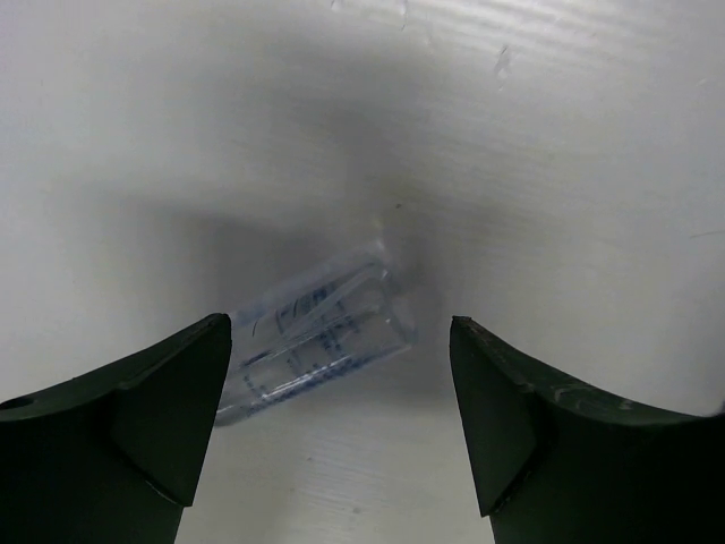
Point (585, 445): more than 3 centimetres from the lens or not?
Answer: yes
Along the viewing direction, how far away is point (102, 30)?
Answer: around 13.1 centimetres
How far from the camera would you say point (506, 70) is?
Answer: around 12.8 centimetres
